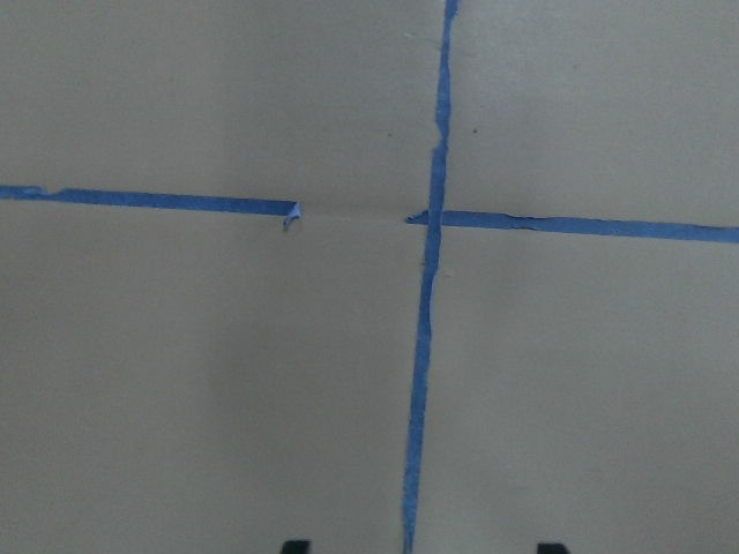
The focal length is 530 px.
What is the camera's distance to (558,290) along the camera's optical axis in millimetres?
339

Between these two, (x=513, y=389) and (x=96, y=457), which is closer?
(x=513, y=389)

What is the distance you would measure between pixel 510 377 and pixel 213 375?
0.644ft

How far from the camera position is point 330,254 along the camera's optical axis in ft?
1.153

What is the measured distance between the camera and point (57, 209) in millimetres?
367

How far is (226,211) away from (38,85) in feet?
0.528

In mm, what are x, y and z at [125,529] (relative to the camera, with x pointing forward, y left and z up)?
(364, 168, -174)

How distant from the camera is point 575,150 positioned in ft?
1.110

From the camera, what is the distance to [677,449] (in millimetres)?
333

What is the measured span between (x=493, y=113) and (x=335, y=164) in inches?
4.21

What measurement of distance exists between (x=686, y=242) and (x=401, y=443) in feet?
0.723

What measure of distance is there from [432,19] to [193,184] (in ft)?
0.626

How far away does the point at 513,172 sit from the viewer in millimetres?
341

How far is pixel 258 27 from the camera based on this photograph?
0.355m

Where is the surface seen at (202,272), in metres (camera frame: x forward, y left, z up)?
(0.359, 0.113, 0.002)

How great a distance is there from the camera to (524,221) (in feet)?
1.118

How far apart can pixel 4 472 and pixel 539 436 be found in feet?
1.205

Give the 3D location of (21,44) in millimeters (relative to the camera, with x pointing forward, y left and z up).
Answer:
(369, 243, 161)

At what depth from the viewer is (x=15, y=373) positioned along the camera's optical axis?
370 mm

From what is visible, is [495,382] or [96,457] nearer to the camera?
[495,382]

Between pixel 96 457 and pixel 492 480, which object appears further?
pixel 96 457
